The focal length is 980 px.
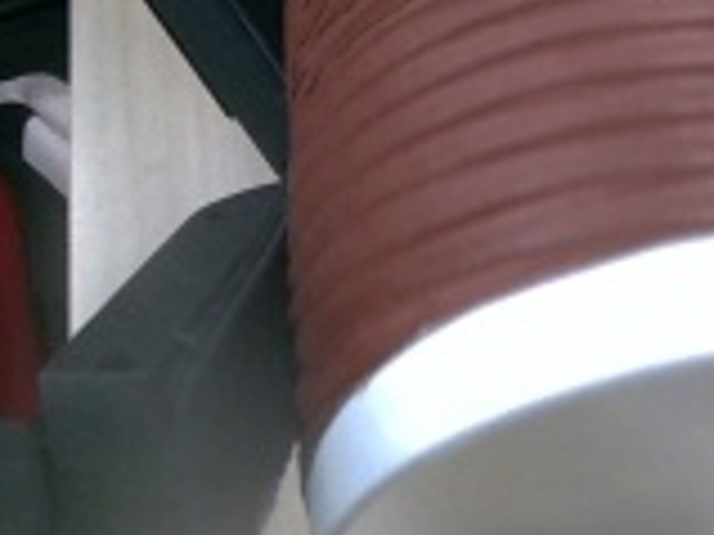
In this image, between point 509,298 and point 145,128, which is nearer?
point 509,298

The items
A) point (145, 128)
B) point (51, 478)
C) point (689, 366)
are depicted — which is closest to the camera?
point (689, 366)

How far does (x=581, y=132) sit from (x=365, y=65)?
20 millimetres

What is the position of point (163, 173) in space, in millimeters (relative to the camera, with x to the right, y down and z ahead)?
(-39, -20, 214)

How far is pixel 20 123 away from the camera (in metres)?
0.31

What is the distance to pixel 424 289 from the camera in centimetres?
6.1

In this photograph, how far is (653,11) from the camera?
6.0cm

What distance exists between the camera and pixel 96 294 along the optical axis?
20.9cm

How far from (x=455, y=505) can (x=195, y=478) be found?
0.02 m

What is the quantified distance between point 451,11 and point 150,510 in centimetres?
4.0

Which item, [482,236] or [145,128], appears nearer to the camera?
[482,236]

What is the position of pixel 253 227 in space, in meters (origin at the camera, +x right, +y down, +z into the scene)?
(-0.008, -0.004, 0.089)

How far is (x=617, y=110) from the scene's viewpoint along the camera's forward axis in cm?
5.8

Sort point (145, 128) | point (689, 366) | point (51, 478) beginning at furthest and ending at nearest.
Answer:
1. point (145, 128)
2. point (51, 478)
3. point (689, 366)

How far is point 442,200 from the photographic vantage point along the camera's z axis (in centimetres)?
6.2

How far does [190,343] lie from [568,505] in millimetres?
29

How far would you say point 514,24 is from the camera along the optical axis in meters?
0.06

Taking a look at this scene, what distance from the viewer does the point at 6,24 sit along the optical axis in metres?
0.43

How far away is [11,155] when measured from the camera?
30.8 cm

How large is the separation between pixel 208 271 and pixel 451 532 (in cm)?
2.9

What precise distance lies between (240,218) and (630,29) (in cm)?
4.3

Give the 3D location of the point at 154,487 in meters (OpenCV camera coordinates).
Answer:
(-0.013, 0.015, 0.072)
